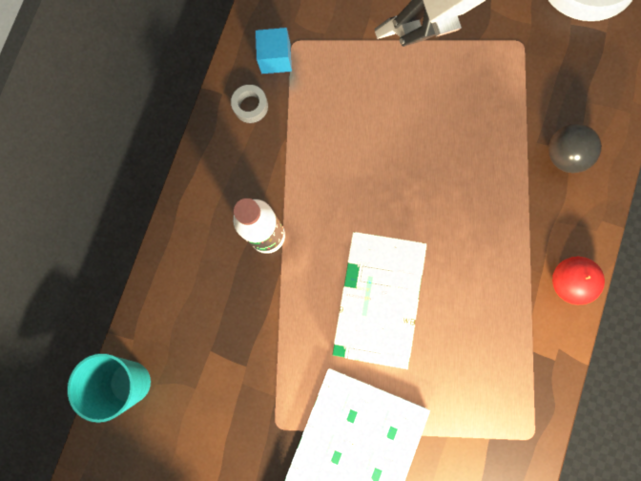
(1) how about the box at [380, 300], is it farther than 70 inches from the camera
(Y/N)
Solution: N
(2) I want to know how far the bottle at [258, 225] is from the camera. Give it in inches.
Solution: 28.4 inches
(3) Tell me the distance between the camera and the block at [273, 51]. Give it in inches.
Solution: 33.6 inches
(4) Estimate the true distance between the block at [273, 51] and the bottle at [258, 225]. Give it in inches.
Solution: 11.2 inches
(5) Which is the more distant of the spot at pixel [532, 329] and the spot at pixel [174, 116]?
Solution: the spot at pixel [174, 116]
(6) I want to know how far the ball at [574, 148] is from the camera. Give it in inches.
Solution: 30.9 inches
(7) Identify whichever of the spot at pixel [237, 102] and the spot at pixel [23, 123] lies farther from the camera.
Solution: the spot at pixel [237, 102]
